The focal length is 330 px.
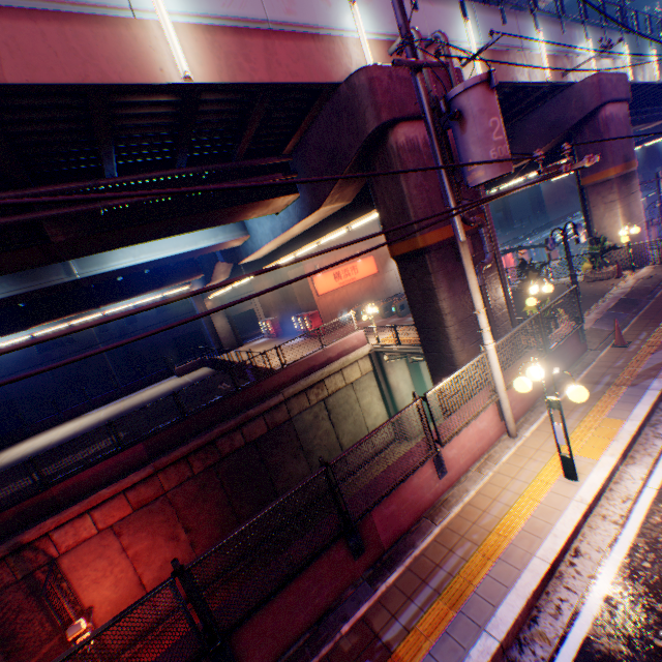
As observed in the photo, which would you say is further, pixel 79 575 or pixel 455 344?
pixel 79 575

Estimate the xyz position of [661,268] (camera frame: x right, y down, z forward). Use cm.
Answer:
(1494, -283, 1496)

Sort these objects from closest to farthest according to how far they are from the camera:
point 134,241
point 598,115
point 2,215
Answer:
1. point 2,215
2. point 134,241
3. point 598,115

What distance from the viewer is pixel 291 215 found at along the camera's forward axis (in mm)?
12461

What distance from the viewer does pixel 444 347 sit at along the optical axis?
9758 millimetres

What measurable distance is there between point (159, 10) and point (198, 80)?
1.21 metres

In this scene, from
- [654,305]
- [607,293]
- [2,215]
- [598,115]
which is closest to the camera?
[2,215]

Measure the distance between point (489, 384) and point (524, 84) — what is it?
1294 cm

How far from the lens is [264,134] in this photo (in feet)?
33.2

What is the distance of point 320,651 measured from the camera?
15.7 ft

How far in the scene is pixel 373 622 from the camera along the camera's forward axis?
16.1 feet

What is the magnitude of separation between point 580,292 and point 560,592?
14.9 meters

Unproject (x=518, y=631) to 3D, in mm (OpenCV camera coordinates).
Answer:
(2479, 3968, 4371)

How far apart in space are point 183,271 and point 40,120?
1940 cm

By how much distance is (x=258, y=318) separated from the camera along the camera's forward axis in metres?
50.0

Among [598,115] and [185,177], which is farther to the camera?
[598,115]

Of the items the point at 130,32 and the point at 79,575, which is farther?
the point at 79,575

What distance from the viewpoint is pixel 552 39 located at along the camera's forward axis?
14.2 metres

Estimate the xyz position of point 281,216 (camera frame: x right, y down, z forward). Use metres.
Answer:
(-1.93, -4.50, 13.03)

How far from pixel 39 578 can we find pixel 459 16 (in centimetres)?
2376

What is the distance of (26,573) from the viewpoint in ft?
36.9

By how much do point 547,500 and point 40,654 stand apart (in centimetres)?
1699

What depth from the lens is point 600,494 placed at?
19.0ft
